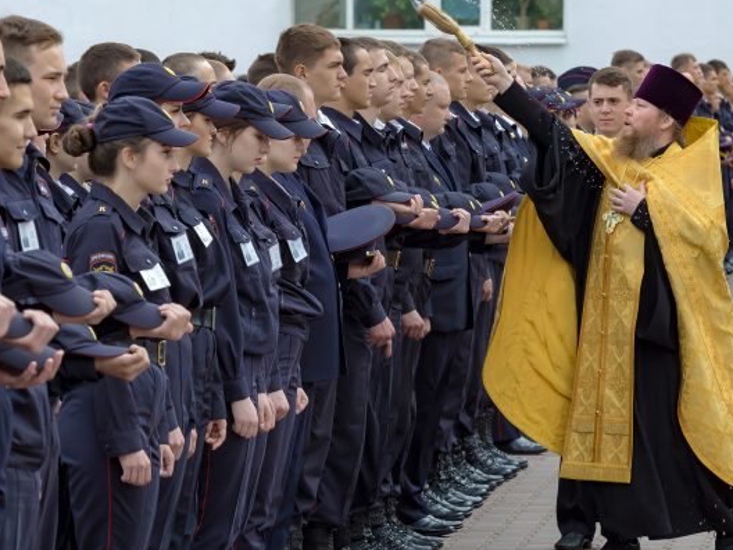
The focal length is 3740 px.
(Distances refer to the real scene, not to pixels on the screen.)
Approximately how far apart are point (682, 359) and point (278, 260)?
3.49 meters

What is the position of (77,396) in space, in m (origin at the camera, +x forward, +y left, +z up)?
(11.27, 0.87, -0.37)

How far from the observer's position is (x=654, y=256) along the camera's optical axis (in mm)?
16602

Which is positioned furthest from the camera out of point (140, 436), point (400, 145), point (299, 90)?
point (400, 145)

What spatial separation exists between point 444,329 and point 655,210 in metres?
2.38

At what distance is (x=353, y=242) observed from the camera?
1493 centimetres

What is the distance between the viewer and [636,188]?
54.6ft

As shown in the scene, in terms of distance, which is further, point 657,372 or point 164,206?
point 657,372

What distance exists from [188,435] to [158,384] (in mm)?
798

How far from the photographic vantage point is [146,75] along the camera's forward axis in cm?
1210

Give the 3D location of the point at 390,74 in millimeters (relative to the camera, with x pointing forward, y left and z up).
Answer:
(17560, -114, 940)

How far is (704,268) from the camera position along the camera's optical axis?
16.6 m

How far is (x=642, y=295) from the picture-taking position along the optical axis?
1660cm

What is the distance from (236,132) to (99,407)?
86.1 inches

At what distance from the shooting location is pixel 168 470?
1133 centimetres

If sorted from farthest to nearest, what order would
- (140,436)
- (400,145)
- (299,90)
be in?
(400,145), (299,90), (140,436)

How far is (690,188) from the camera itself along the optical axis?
16.7m

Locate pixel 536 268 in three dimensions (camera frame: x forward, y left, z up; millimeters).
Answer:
(17161, -779, 29)

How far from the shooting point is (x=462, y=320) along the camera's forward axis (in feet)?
61.7

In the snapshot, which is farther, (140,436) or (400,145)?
(400,145)

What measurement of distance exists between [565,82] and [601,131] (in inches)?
444

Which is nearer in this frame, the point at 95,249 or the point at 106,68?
the point at 95,249

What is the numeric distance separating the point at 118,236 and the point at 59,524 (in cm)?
117
